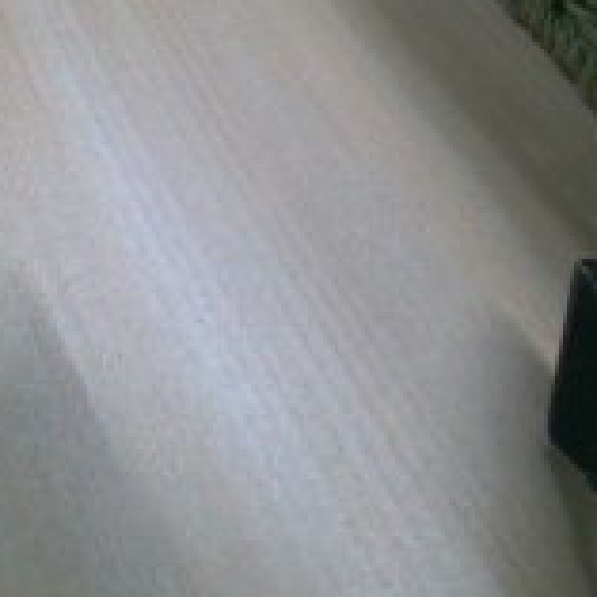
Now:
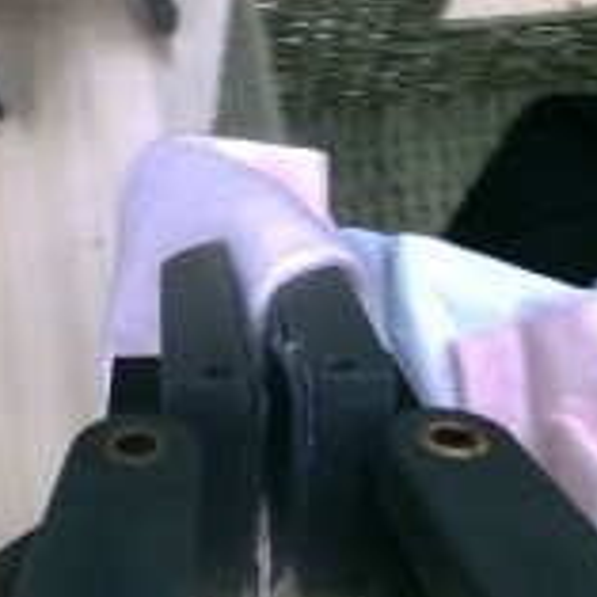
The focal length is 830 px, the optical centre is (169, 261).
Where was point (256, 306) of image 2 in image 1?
moved
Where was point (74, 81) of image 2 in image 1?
out of view
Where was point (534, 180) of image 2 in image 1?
out of view
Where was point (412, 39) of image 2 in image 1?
out of view
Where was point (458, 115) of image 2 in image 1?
out of view
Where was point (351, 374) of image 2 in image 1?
on the gripper
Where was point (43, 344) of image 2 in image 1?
out of view
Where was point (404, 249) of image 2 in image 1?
out of view
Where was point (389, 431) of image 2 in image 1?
on the gripper
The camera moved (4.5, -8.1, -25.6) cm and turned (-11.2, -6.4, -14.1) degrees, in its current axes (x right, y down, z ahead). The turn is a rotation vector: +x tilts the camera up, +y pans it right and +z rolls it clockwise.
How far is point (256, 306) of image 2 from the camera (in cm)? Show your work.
In image 1: it moved, so can't triangulate
Estimated depth ≈ 9.5 cm
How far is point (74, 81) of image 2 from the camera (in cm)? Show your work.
In image 1: out of view, so can't triangulate
Estimated depth ≈ 41.7 cm
